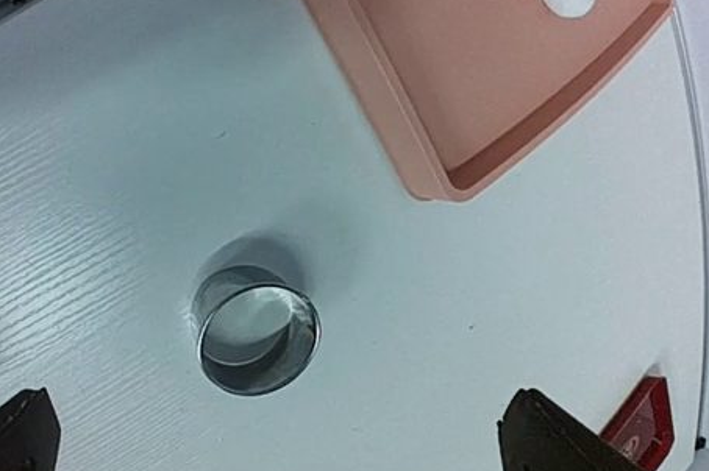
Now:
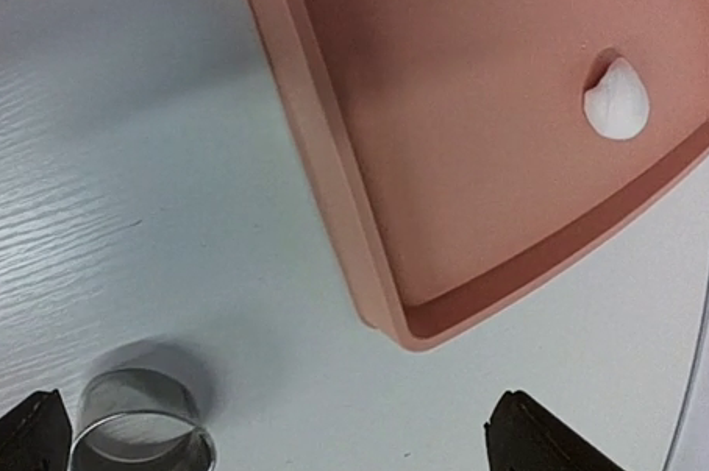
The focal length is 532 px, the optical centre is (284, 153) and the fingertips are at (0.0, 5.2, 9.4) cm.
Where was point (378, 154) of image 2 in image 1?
[397, 50]
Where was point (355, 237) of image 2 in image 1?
[395, 120]
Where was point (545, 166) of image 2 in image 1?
[524, 45]
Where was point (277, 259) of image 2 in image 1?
[335, 149]
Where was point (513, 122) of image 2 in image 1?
[490, 14]
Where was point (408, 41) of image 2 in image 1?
out of view
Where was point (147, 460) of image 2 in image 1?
[258, 357]
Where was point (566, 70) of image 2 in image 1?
out of view
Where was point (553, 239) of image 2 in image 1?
[548, 103]
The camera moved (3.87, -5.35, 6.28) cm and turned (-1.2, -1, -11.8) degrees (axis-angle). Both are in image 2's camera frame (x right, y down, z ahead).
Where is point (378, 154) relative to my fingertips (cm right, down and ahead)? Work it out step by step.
In image 1: (397, 50)
Lens distortion: small
Without the rotation = (397, 50) rotated by (1.2, 1, 11.8) degrees = (427, 65)
Shift in y = 65 − 154 = -89 px
Pixels from centre = 65 − 153 = -88 px
Depth = (focal length × move down − pixels from centre × move ahead) ÷ shift = (532 × (-5.35) − (-88) × 6.28) ÷ (-89) = (-2846.2 − (-552.64)) ÷ (-89) = -2293.56 ÷ (-89) = 25.8 cm
Right of the camera = (x − centre x) × depth ÷ focal length = (378 − 284) × 25.8 ÷ 532 = 4.6 cm
Down from the camera = (y − centre y) × depth ÷ focal length = (154 − 153) × 25.8 ÷ 532 = 0.0 cm
Offset = (right, down, depth) − fingertips = (4.6, 0.0, 25.8) − (0.0, 5.2, 9.4) = (4.6, -5.2, 16.4) cm
Between the fingers? no
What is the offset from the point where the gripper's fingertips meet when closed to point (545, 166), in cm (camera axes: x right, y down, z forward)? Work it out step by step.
In image 1: (524, 45)
Lens distortion: too large to triangulate
Depth ≈ 28.6 cm
Right of the camera ≈ 15.3 cm
Down from the camera ≈ 0.7 cm
Offset = (right, down, depth) − fingertips = (15.3, 0.7, 28.6) − (0.0, 5.2, 9.4) = (15.3, -4.5, 19.2) cm
Between the fingers? no
